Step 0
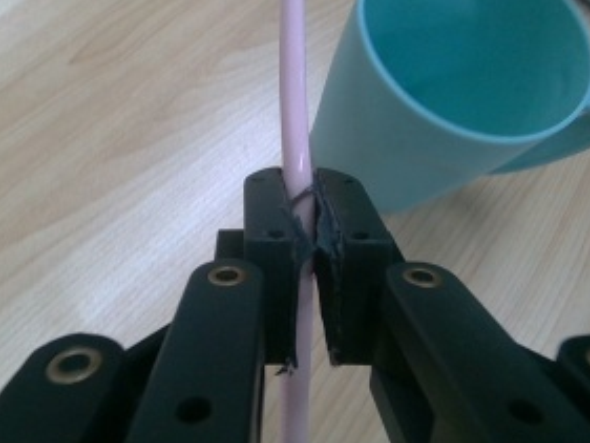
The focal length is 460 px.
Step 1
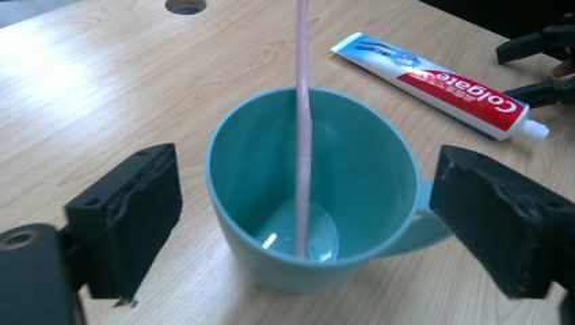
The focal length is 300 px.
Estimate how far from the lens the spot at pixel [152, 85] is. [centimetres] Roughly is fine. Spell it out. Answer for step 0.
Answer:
twenty-four centimetres
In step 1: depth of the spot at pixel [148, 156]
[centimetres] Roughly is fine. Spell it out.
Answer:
nine centimetres
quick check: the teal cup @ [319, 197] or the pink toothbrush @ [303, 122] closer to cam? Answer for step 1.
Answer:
the pink toothbrush
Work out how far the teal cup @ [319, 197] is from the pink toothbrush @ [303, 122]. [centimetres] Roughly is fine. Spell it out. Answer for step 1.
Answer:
eight centimetres
